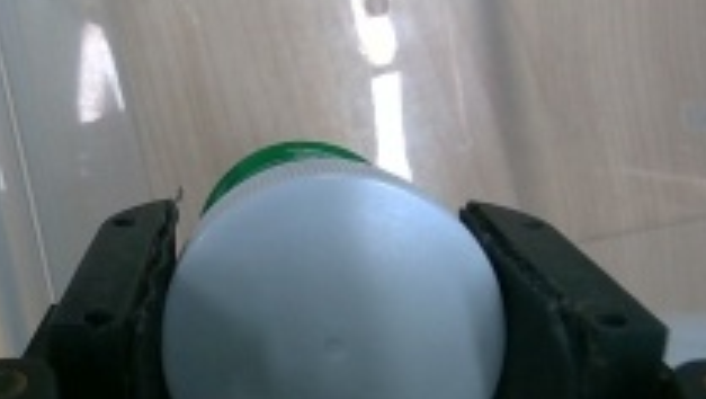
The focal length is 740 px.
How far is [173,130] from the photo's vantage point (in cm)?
18.8

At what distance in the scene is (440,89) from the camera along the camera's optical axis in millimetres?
197

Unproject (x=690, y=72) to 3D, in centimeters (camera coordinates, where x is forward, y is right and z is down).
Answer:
(20.7, 8.8, -3.3)

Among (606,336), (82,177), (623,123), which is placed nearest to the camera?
(606,336)

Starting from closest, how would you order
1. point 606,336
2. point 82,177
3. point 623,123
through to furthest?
point 606,336, point 82,177, point 623,123

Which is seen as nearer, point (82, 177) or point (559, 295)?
point (559, 295)

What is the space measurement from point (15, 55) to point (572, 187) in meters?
0.151

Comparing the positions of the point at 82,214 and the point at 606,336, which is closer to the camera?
the point at 606,336

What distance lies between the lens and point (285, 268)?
8.0 cm

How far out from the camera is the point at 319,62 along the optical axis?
0.192m

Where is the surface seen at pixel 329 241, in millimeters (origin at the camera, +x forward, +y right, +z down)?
(81, -3, 5)

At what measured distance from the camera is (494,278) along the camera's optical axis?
88 millimetres

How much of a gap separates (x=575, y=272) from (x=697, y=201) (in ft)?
0.467

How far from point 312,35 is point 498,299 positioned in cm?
12.0

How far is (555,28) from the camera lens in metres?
0.200

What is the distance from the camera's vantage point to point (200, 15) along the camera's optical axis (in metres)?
0.186

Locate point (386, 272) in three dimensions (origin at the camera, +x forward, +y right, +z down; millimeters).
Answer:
(82, 3, 8)

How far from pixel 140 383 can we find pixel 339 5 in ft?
0.453

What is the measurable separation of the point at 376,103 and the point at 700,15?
88mm

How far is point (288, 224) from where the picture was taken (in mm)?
80

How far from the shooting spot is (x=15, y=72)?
18.1cm

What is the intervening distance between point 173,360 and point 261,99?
118 mm

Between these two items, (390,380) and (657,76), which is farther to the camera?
(657,76)
